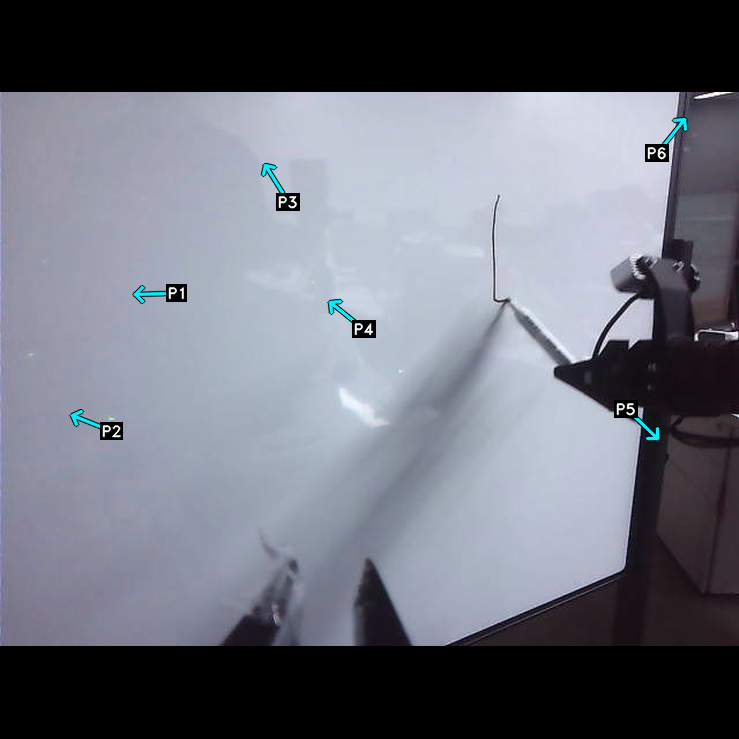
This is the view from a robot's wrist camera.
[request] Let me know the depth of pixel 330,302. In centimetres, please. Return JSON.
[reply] {"value_cm": 46.5}
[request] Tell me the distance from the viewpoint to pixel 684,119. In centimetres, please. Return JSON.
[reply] {"value_cm": 60.6}
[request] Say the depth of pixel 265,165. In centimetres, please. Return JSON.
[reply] {"value_cm": 40.7}
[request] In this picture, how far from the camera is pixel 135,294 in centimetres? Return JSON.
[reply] {"value_cm": 39.0}
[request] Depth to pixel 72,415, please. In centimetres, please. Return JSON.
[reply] {"value_cm": 39.3}
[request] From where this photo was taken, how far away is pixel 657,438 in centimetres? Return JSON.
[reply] {"value_cm": 72.0}
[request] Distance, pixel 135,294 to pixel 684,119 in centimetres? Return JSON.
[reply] {"value_cm": 62.0}
